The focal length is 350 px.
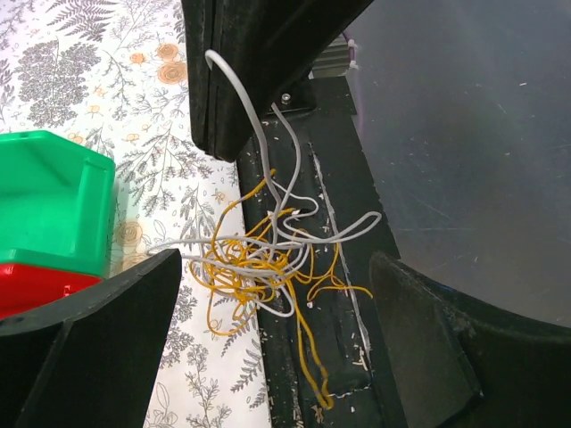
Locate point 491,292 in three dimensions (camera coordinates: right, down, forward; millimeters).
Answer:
(196, 69, 320)

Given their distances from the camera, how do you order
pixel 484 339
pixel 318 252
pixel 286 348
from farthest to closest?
pixel 318 252
pixel 286 348
pixel 484 339

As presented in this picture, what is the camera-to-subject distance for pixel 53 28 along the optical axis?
475 millimetres

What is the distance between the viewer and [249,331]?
0.304m

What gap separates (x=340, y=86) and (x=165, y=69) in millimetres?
222

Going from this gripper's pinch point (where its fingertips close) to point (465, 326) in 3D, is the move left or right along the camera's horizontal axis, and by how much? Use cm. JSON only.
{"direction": "right", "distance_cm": 4.1}

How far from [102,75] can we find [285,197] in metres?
0.293

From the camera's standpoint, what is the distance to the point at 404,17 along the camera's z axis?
48.9 cm

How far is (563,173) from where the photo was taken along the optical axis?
376 mm

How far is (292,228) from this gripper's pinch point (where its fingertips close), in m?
0.202

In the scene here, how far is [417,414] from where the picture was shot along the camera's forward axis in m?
0.099

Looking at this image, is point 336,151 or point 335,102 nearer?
point 336,151

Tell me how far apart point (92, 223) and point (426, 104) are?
0.387 m

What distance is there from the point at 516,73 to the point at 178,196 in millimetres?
445

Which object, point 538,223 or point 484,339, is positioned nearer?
point 484,339

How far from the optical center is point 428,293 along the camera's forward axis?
9.5 centimetres

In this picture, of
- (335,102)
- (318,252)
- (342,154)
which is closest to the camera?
(318,252)

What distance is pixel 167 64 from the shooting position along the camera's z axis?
0.445 m

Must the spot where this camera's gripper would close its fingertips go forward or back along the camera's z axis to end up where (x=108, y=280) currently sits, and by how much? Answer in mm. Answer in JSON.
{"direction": "back", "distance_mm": 45}

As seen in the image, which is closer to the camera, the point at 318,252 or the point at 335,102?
the point at 318,252

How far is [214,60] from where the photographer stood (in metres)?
0.092

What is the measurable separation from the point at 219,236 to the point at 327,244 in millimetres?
105

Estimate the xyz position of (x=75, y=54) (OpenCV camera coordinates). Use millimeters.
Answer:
(-266, -213, 453)

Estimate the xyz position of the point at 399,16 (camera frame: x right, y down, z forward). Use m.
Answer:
(0.171, -0.284, 0.490)

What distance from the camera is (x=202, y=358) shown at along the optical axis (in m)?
0.295

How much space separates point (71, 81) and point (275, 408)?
440 millimetres

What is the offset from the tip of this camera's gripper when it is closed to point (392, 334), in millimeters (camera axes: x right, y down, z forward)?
(40, 23, -29)
